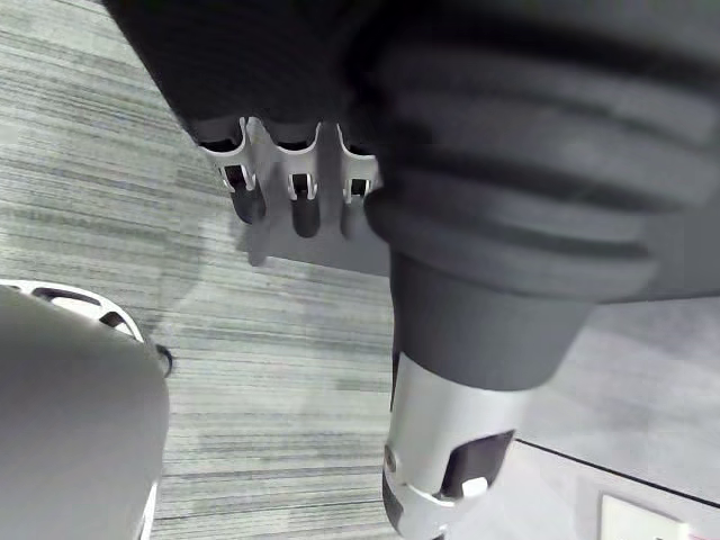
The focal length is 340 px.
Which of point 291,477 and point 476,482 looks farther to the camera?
point 291,477

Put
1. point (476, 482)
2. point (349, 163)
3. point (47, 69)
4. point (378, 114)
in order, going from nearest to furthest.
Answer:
1. point (378, 114)
2. point (476, 482)
3. point (349, 163)
4. point (47, 69)

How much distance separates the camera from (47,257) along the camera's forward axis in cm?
50.5

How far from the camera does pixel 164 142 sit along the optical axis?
576mm

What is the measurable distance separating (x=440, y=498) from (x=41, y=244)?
664mm

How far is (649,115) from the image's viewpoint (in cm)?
4.2

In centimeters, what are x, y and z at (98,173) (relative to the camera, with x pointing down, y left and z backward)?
(-16.8, 42.7, -53.7)

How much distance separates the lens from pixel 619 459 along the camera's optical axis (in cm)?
46.2

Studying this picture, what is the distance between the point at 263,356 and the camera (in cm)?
62.2

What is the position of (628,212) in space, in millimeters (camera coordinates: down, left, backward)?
(-10, -36, -48)

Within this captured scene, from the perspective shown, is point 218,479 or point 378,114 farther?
point 218,479

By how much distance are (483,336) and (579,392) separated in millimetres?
577

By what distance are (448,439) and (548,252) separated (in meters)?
0.048

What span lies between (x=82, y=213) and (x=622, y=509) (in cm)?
88.2

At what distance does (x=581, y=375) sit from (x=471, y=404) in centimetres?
56.5

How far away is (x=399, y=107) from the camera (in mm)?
50

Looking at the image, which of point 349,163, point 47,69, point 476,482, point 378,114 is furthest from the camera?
point 47,69

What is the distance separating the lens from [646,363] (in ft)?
1.475

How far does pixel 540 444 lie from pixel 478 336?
25.18 inches

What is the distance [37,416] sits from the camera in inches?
2.42

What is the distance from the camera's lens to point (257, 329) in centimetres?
61.9

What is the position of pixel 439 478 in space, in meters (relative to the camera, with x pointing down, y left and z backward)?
(0.048, -0.017, -0.083)

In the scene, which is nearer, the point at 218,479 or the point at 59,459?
the point at 59,459
